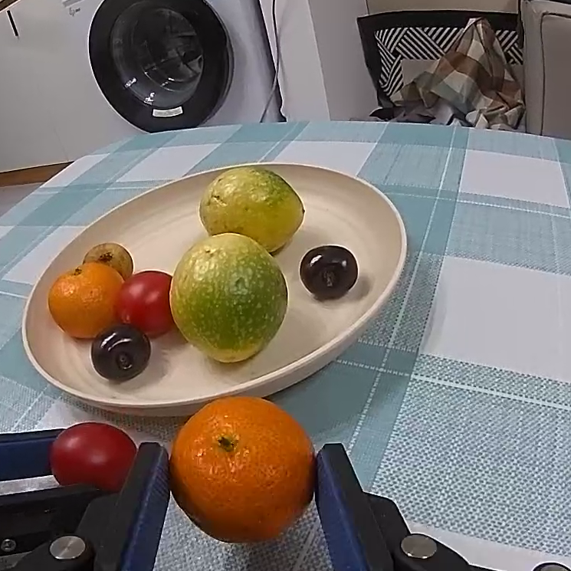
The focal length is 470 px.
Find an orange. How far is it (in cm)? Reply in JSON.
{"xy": [241, 456], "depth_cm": 11.3}
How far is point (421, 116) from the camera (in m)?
1.28
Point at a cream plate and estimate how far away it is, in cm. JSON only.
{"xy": [156, 224], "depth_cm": 30.1}
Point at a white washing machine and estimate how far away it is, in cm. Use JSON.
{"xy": [169, 47], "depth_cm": 128.3}
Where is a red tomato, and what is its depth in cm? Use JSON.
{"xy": [143, 307], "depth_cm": 20.8}
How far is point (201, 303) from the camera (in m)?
0.17
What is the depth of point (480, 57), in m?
1.06
